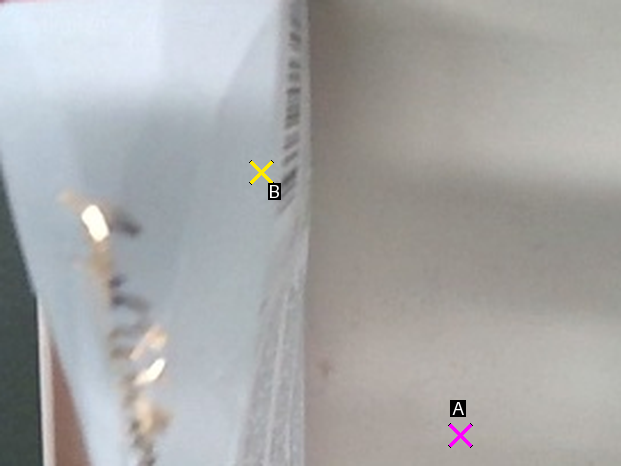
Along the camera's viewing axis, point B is 112 millimeters out.
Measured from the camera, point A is 227 millimeters away.
